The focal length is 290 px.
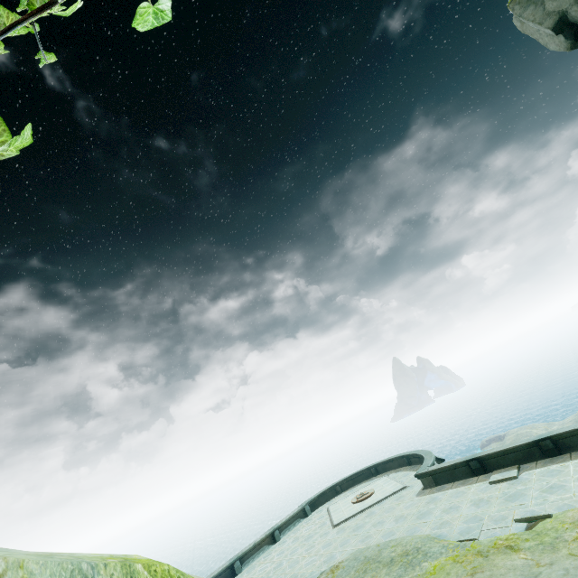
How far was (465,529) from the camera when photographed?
37.2 feet

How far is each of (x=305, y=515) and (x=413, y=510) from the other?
12407 millimetres

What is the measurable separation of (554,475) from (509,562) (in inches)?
270

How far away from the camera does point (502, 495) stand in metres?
12.9

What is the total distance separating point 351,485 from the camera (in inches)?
1059

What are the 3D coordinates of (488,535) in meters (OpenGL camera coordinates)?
(7.22, -8.93, -10.48)

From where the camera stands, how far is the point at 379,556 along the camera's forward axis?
11656mm

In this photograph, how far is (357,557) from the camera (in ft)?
41.6

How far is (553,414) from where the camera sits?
246ft

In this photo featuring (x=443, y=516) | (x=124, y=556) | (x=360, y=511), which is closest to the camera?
(x=124, y=556)

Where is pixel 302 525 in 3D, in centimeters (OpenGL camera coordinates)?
(104, -1868, -2286)

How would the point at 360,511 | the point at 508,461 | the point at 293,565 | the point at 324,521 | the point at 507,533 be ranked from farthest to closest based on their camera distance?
the point at 324,521
the point at 360,511
the point at 293,565
the point at 508,461
the point at 507,533

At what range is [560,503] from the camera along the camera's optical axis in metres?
10.2

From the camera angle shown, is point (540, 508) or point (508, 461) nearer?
point (540, 508)

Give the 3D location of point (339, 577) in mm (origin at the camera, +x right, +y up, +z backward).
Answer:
(2077, -11958, -11977)

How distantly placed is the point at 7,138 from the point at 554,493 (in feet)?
57.0

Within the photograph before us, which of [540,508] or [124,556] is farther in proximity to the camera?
[540,508]

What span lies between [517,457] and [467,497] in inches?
138

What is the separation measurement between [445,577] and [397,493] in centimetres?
1219

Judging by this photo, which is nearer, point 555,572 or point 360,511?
point 555,572

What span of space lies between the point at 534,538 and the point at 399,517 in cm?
901

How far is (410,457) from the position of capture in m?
24.2

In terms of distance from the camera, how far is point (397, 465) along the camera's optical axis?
25.6m
